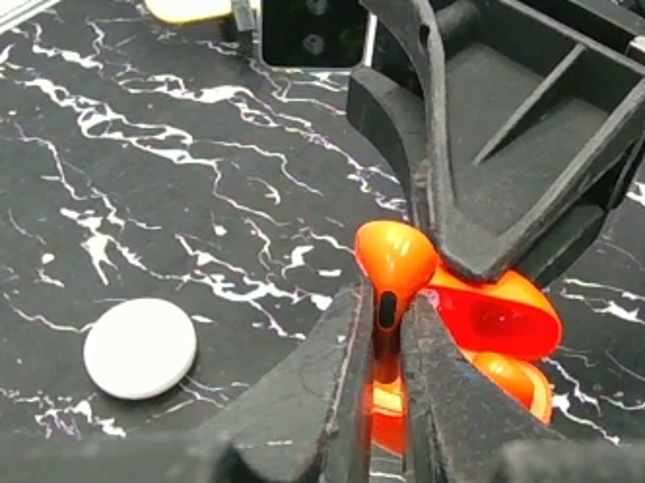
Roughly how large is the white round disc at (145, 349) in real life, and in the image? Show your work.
Actual size ~ 4.9 cm
Edges: (84, 349), (195, 349)
Apparent size = 195 - 84 = 111 px
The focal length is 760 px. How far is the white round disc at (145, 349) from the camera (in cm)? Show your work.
Distance from the camera = focal length * actual size / apparent size = 760 * 4.9 / 111 = 33.5 cm
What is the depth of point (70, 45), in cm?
53.1
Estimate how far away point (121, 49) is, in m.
0.530
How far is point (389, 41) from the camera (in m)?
0.264
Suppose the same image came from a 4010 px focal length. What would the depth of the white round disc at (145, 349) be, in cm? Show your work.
Distance from the camera = focal length * actual size / apparent size = 4010 * 4.9 / 111 = 177.0 cm
